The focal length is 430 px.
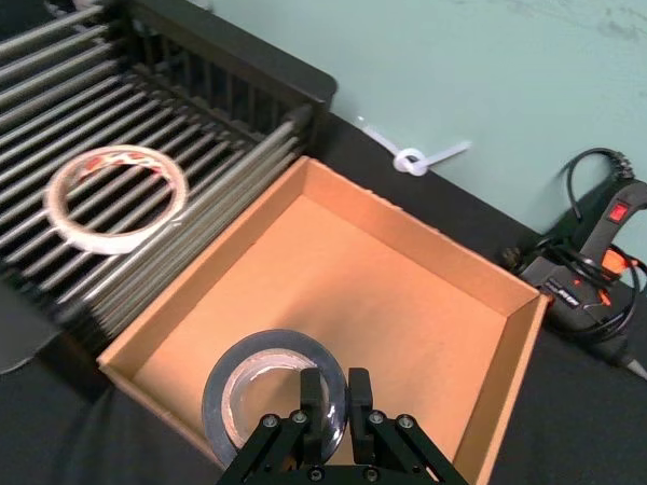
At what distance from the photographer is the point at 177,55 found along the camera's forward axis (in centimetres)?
36.6

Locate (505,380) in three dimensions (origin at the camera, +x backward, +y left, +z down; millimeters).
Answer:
(-255, -110, 84)

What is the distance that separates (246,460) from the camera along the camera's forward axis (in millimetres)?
136

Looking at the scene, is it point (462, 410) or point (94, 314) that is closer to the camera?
point (94, 314)

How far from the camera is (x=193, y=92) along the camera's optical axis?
0.374 meters

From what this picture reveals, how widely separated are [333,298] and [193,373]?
10.7 centimetres

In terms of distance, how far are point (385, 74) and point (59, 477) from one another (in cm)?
36.0

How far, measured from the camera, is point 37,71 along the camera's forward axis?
33.0cm

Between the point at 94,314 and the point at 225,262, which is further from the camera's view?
the point at 225,262

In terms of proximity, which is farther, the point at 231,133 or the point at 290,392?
the point at 231,133

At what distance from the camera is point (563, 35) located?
0.886 ft

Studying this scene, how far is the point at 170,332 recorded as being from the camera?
270mm

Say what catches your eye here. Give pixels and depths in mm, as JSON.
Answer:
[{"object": "roll", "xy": [275, 403], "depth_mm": 254}]

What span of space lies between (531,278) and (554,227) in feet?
0.273

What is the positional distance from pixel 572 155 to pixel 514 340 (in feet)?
0.473

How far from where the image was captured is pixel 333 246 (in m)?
0.330

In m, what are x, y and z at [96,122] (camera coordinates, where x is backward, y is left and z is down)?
(-0.355, 0.191, -0.101)

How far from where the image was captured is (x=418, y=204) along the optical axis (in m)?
0.371
